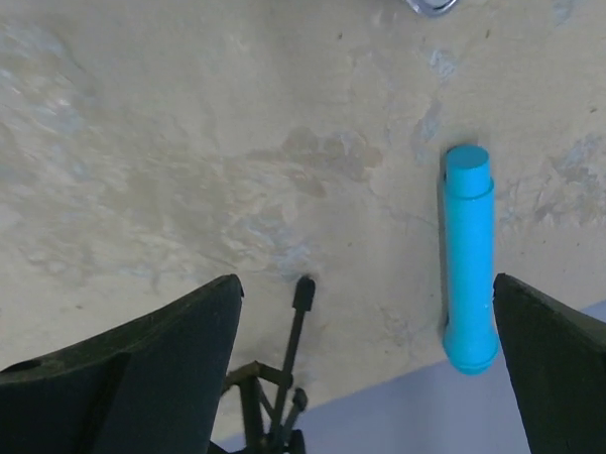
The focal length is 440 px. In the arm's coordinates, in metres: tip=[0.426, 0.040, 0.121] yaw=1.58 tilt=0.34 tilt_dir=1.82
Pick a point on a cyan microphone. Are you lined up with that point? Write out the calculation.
Cyan microphone: pixel (467, 256)
Where the gripper would land: (294, 139)
Offset right in the picture ≈ 0.102 m
Offset up in the picture ≈ -0.094 m
Picture right, in the arm's axes = (cos(yaw), sin(yaw)) = (cos(1.58), sin(1.58)) = (-0.009, 1.000)
Picture up, in the arm's axes = (-sin(yaw), cos(yaw)) = (-1.000, -0.009)
Move = offset right × picture right + offset up × picture up = 0.102 × (-0.009, 1.000) + (-0.094) × (-1.000, -0.009) = (0.093, 0.103) m
Goal = tip + move = (0.426, 0.040) + (0.093, 0.103) = (0.519, 0.143) m
Distance to move = √(0.093² + 0.103²) = 0.139 m
Lined up (within 0.02 m)? 0.139 ≥ 0.02, so no
